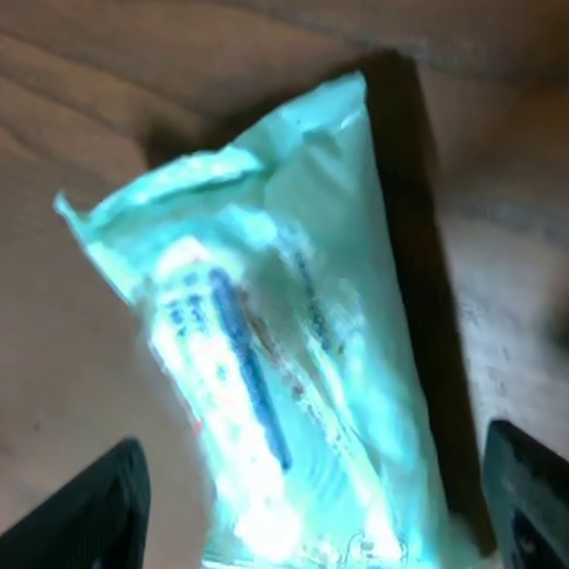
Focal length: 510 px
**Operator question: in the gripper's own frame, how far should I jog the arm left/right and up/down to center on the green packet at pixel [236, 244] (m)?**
left 0.012 m, up 0.038 m

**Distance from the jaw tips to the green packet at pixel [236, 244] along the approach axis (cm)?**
1.8 cm

